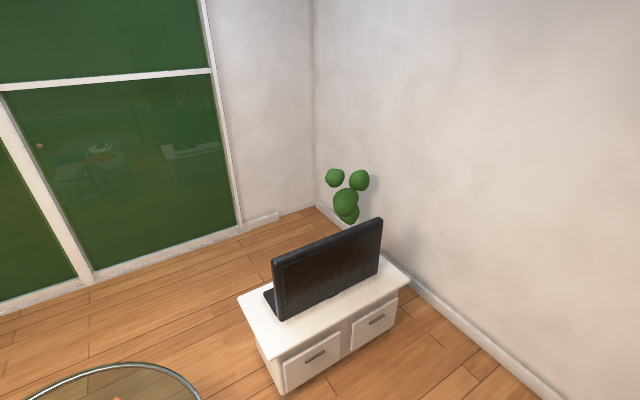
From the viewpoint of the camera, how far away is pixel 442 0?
62.49 inches

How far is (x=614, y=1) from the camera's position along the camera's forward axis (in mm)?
1067

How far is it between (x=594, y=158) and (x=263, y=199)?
2520mm

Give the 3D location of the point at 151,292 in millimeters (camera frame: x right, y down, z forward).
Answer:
(-1331, 731, 2395)

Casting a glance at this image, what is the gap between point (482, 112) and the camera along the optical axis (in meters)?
1.573

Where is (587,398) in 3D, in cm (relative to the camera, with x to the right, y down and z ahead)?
(134.8, 100.0, 152.7)

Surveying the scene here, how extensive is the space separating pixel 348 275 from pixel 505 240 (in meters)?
0.882

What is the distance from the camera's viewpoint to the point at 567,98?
1.256 meters

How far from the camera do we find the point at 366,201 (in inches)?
104.88

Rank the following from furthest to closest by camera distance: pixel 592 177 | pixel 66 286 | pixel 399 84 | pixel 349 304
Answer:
pixel 66 286 > pixel 399 84 > pixel 349 304 > pixel 592 177

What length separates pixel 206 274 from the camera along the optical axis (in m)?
2.560

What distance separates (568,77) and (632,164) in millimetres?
412

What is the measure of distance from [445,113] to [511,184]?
53.4 centimetres

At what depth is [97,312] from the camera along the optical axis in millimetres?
2234

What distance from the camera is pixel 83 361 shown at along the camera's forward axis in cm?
191.1

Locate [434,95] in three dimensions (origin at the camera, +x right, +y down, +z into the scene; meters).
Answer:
(0.675, -0.616, 1.787)

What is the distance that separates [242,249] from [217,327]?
838 mm

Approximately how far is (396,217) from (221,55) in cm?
184.1

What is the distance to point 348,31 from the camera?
2255 mm

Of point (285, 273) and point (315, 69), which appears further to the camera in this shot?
point (315, 69)

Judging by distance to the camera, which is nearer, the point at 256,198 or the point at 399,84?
the point at 399,84

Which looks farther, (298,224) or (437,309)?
(298,224)

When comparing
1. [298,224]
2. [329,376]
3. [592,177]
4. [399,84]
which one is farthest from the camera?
[298,224]
